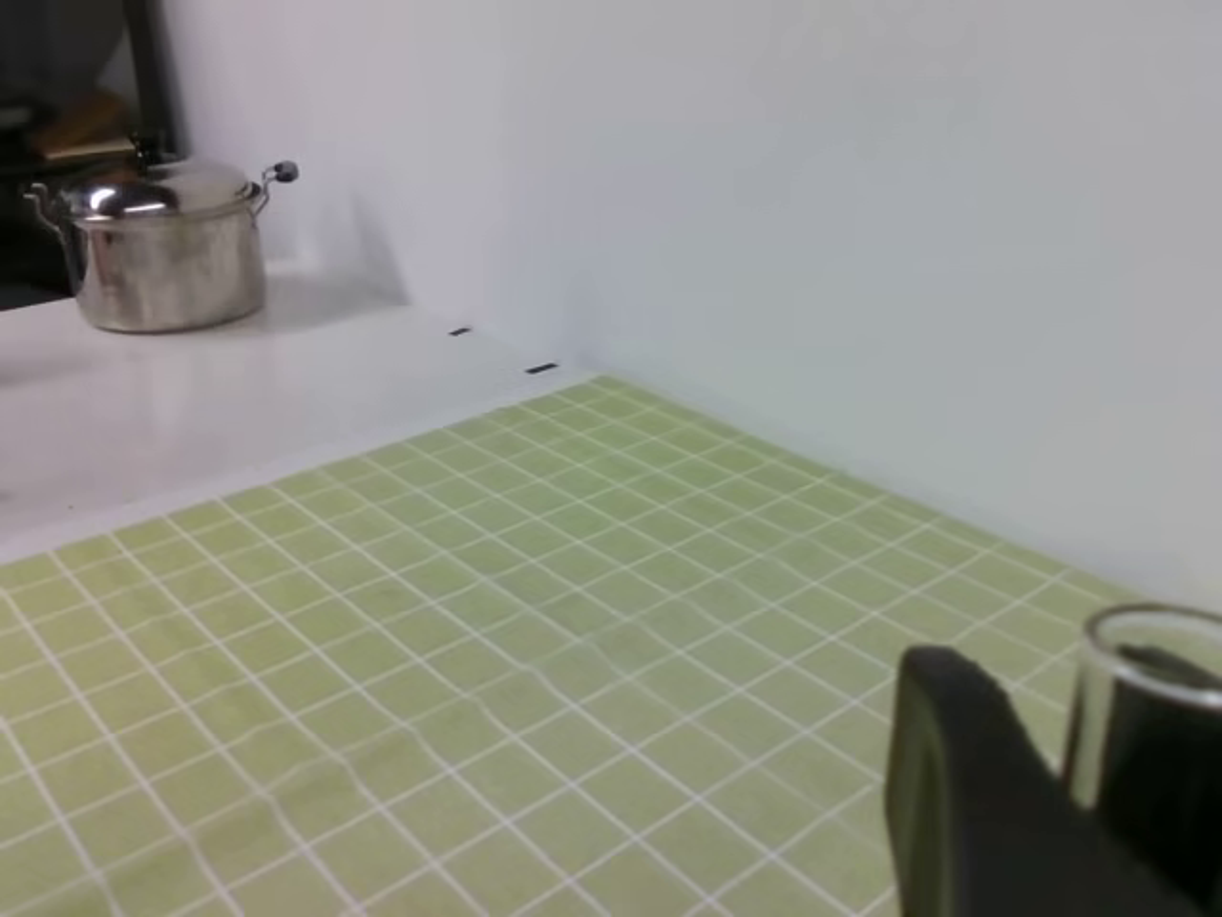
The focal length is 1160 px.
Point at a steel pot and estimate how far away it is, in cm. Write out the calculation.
Pixel: (159, 239)
Edge pixels: (161, 165), (161, 331)
Size in pixels = 331 - 165 = 166 px
Actual size ≈ 18.1 cm
Distance = focal length · actual size / size in pixels = 1160 · 18.1 / 166 = 126.5 cm
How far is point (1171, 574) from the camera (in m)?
0.713
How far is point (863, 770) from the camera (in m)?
0.571
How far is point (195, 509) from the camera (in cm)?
83.5
